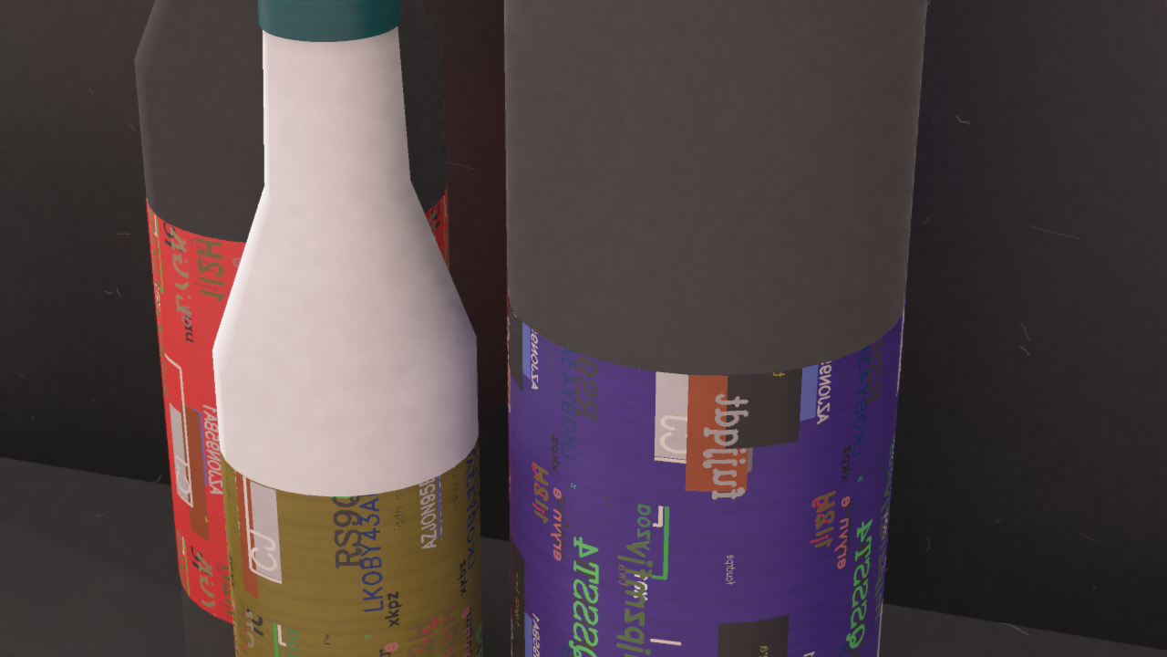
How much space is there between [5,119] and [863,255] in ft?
1.113

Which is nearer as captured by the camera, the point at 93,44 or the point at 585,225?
the point at 585,225

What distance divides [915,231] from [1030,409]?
0.062 m

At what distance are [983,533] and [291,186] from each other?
0.263m

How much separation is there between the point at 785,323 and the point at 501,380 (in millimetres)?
232

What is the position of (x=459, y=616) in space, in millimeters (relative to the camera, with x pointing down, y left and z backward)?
(67, 29, -493)

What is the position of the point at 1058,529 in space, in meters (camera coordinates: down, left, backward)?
(0.058, -0.138, -0.611)

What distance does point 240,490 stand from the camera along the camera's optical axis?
474mm

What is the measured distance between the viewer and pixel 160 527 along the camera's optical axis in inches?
26.68

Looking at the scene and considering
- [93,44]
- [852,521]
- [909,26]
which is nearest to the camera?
[909,26]

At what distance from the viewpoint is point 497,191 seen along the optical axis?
2.039ft

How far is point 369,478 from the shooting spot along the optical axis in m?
0.462

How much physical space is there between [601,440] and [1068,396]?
0.662ft

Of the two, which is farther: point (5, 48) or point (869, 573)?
point (5, 48)

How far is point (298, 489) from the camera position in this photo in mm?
464

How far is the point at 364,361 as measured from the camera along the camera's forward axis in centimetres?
45.3

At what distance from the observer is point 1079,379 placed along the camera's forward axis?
0.590 meters

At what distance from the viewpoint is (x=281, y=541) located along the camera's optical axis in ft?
1.546

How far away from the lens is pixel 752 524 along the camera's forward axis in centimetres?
44.3

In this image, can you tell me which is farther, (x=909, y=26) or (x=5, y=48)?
(x=5, y=48)

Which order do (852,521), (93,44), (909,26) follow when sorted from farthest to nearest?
(93,44) > (852,521) > (909,26)

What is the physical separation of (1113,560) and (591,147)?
26.7 centimetres

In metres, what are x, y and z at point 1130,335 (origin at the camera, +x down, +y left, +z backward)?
(0.002, -0.151, -0.580)
